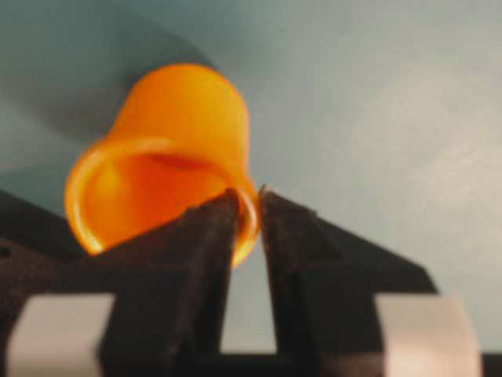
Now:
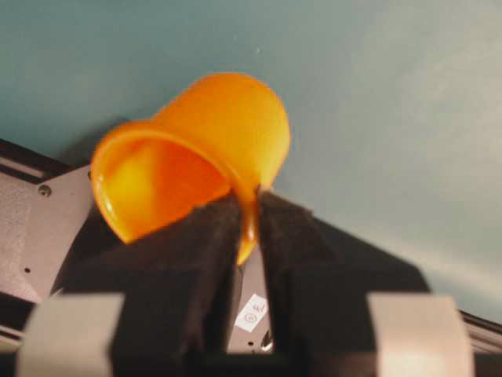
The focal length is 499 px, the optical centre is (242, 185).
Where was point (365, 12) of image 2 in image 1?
[382, 71]
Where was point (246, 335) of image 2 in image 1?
out of view
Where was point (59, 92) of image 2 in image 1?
out of view
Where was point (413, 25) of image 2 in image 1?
[447, 98]
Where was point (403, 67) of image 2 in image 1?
[422, 155]
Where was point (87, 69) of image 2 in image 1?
out of view
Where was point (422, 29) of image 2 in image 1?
[457, 105]
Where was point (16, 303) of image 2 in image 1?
out of view
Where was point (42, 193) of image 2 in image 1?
out of view
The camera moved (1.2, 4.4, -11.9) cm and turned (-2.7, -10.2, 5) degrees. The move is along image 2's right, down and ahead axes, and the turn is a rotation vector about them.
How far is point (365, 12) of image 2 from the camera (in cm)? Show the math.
Match in image 1: (382, 71)
Lens distortion: small
Without the rotation = (382, 71) rotated by (2.7, 10.2, -5) degrees = (474, 20)
Shift in x = 474 - 365 = 109 px
Pixels from centre = 474 - 242 = 232 px
Depth = (focal length * move right - pixels from centre * move ahead) / shift = (499 * 1.2 - 232 * (-11.9)) / 109 = (598.8 - (-2760.8)) / 109 = 3359.6 / 109 = 30.8 cm
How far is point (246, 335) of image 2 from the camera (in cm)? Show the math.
Match in image 1: out of view, so can't triangulate
Depth ≈ 42.1 cm
